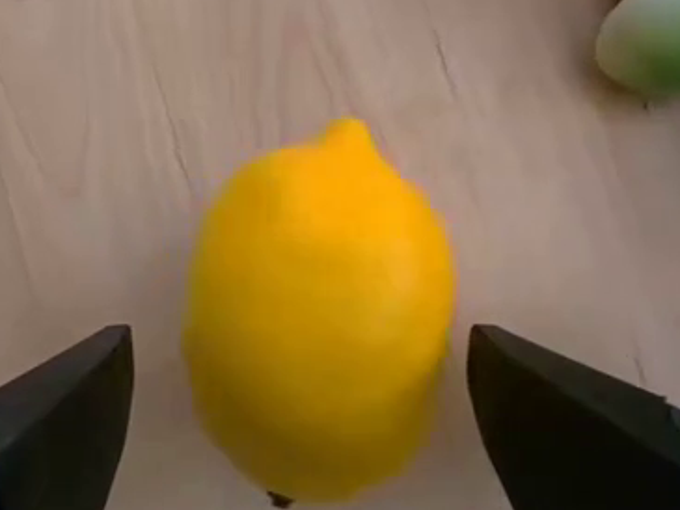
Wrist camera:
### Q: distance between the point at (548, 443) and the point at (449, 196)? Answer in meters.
Roughly 0.063m.

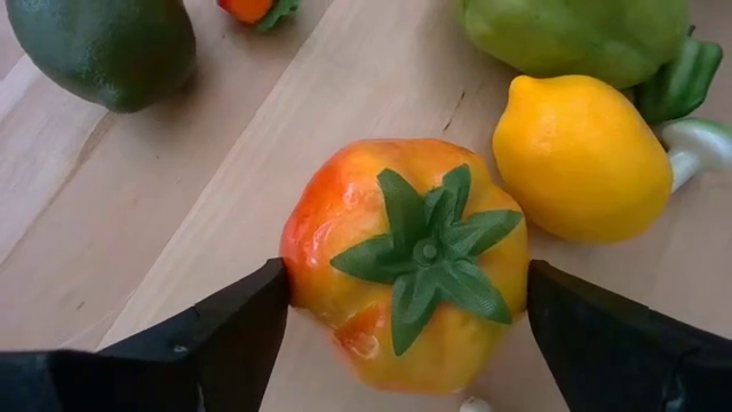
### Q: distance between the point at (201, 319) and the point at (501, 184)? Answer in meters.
Roughly 0.133m.

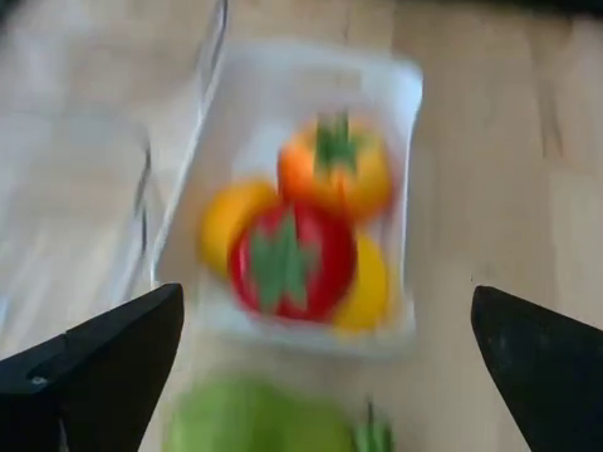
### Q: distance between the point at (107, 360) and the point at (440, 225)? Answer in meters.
Roughly 0.286m.

